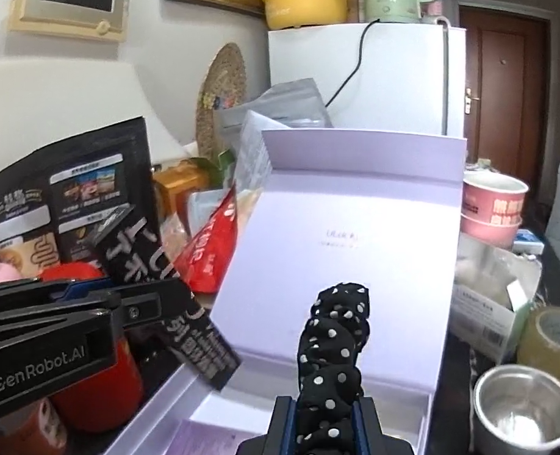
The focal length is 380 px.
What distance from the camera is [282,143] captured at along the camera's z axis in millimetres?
428

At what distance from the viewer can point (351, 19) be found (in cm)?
93.9

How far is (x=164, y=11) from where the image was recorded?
0.675 metres

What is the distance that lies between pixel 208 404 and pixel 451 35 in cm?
93.4

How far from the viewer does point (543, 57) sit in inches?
106.73

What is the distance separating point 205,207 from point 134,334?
0.244 meters

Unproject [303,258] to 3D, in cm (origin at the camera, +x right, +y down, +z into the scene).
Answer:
(2.3, 3.1, 36.6)

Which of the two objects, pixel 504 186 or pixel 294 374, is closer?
pixel 294 374

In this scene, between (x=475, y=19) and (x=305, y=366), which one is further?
(x=475, y=19)

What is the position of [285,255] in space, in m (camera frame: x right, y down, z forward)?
(0.006, 0.028, 0.375)

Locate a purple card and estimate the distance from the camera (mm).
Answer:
[202, 447], 272 mm

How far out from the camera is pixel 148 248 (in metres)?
0.177

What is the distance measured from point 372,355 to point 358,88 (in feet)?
2.554

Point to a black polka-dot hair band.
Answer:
(333,374)

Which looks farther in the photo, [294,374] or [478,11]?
[478,11]

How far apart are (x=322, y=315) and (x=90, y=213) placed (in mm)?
326

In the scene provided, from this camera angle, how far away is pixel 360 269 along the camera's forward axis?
33.9 centimetres

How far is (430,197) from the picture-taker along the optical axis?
36.5 centimetres

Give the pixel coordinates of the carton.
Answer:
[177,283]

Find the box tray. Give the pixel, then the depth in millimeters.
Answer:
(412, 405), 267 millimeters

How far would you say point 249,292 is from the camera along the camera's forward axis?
363mm

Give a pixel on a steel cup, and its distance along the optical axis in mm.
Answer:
(525, 417), 257 mm
